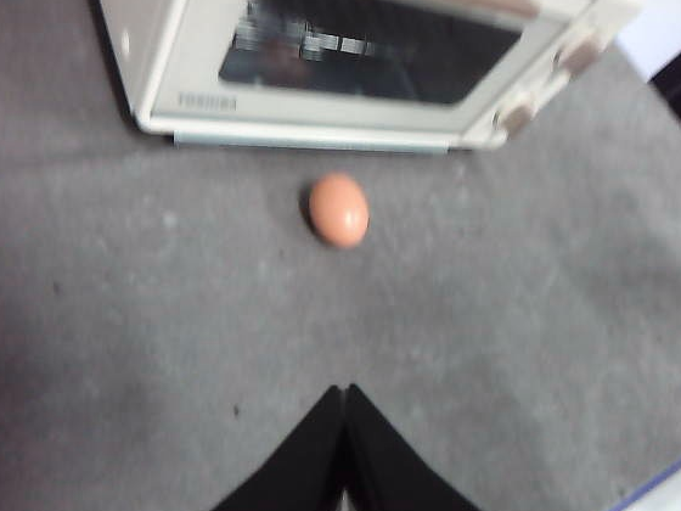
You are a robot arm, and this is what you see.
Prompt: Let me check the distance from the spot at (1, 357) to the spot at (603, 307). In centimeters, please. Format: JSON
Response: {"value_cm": 52.0}

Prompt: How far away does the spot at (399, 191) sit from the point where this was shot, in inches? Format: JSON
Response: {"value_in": 19.8}

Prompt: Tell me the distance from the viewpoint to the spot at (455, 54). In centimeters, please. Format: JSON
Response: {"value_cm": 41.9}

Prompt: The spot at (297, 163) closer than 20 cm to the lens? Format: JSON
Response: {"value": false}

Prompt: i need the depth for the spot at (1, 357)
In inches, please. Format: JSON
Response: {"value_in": 11.1}

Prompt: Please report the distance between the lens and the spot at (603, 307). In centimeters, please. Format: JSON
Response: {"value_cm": 56.0}

